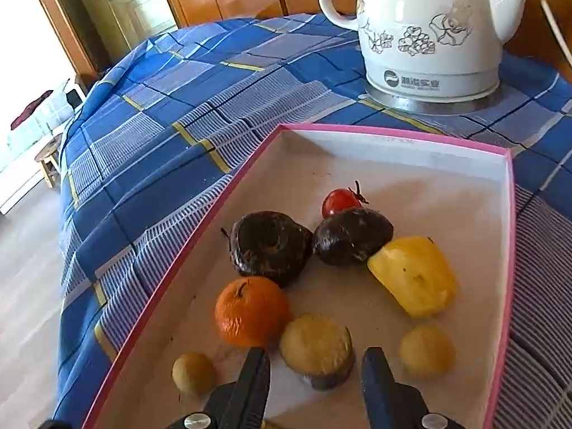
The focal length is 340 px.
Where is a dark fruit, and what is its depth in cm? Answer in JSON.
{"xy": [270, 246], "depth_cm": 19.6}
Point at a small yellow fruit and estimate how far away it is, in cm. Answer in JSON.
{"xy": [426, 347], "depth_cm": 14.6}
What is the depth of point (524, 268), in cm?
18.3
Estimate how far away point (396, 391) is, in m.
0.090
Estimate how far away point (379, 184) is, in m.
0.242
